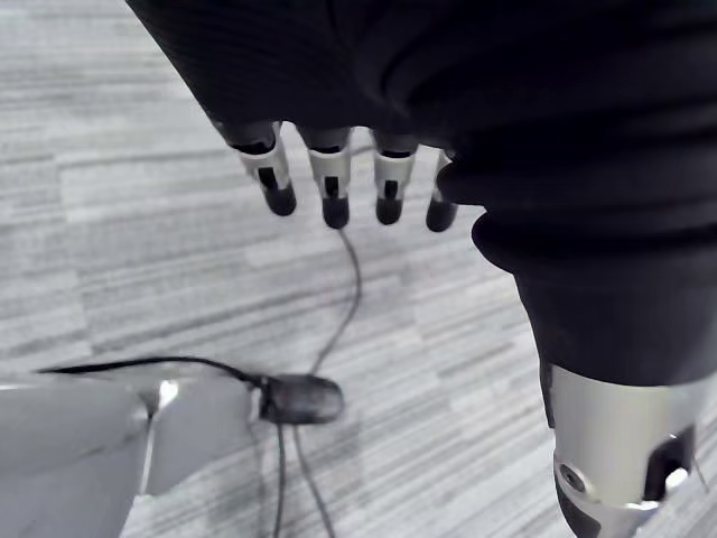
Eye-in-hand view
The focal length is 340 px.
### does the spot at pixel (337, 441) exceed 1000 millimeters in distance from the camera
no

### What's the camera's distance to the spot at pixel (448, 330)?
around 637 millimeters

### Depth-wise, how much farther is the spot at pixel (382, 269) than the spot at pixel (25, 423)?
around 512 millimeters

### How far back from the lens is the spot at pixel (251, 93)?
around 91 millimeters

